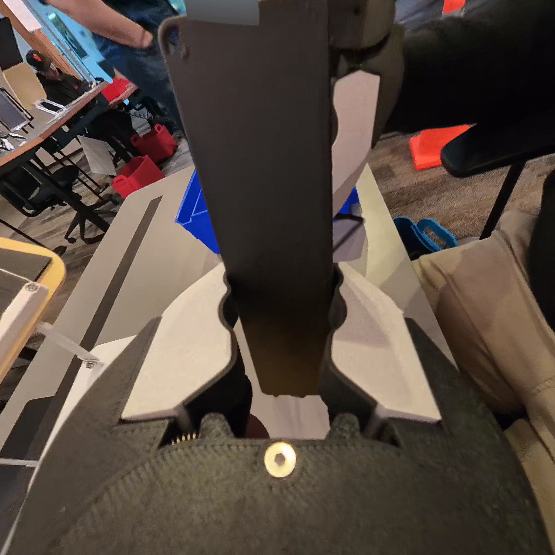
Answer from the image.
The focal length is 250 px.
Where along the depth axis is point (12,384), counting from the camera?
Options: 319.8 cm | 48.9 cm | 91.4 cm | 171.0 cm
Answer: 171.0 cm
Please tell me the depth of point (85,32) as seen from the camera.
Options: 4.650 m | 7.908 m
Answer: 4.650 m
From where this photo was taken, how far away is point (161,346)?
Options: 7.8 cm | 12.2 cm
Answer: 7.8 cm
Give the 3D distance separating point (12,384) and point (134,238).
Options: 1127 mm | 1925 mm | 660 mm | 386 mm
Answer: 1925 mm
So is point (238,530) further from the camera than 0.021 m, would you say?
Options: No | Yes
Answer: Yes
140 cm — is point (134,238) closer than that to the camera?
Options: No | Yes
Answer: Yes
